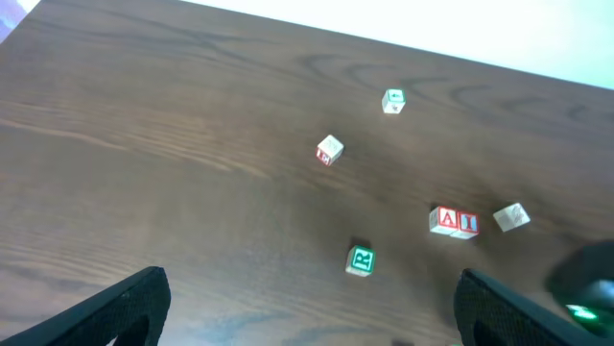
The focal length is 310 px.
Does the green-lettered block located at (361, 256) surpass 0.015 m in width?
(1) Yes
(2) No
1
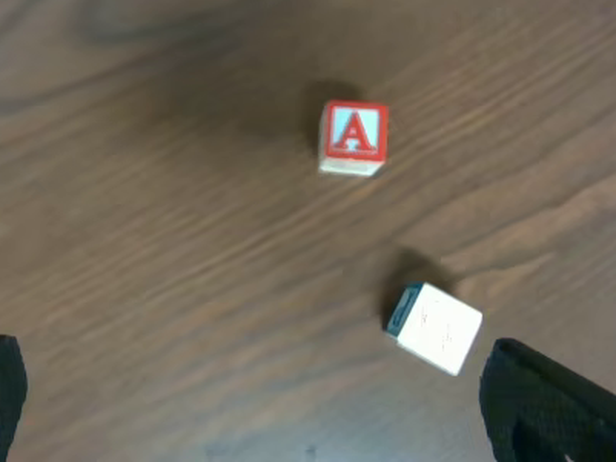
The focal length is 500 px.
Does the red-marked block surpass 0.02 m in width?
(1) No
(2) Yes
2
